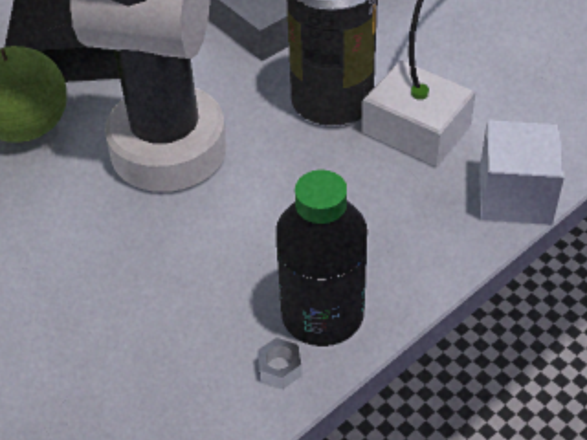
Distance of the can at pixel <331, 37> from camera < 34 inches? True or false?
true
Distance of the block at pixel <521, 171> from camera < 34 inches? True or false?
true
Distance of the nut at pixel <279, 374> from camera < 10 inches? True or false?
false
Distance of the spot at <215, 118> from camera < 60 inches? True or false?
true
Distance of the spot at <255, 4> from camera < 50 inches? True or false?
true
Distance of the bottle at pixel <321, 261> from camera < 10 inches? True or false?
false
